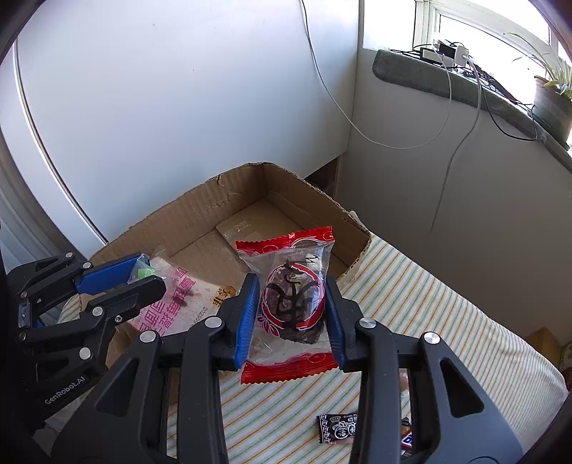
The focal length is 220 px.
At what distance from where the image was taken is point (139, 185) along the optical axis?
24.6 centimetres

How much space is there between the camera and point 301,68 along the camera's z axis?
12.82 inches

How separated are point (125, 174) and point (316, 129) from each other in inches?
15.39

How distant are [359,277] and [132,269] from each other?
0.207 m

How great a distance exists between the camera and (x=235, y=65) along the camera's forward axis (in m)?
0.246

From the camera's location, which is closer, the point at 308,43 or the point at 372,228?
the point at 308,43

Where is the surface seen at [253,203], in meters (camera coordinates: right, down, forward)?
(-0.043, -0.028, 0.286)

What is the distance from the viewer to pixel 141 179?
24.4 cm

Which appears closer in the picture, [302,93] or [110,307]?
[110,307]

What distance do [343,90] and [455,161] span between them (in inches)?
12.26

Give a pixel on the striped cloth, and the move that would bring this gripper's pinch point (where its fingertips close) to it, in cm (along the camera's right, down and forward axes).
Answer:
(429, 303), offset (15.1, 4.7, 5.9)

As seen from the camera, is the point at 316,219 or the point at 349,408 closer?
the point at 349,408

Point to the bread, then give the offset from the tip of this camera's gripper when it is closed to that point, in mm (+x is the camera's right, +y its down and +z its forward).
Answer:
[178,303], offset (-90, 28, 28)

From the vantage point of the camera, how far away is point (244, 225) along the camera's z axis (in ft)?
0.857

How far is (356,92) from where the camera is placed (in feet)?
1.546

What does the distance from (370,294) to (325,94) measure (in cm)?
41.2

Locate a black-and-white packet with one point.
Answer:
[337,426]

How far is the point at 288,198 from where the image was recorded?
0.259 meters

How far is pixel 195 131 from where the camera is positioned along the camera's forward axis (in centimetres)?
26.9

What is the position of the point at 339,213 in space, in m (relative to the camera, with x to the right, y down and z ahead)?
(0.048, -0.011, 0.197)

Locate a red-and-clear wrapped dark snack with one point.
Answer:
(291, 303)
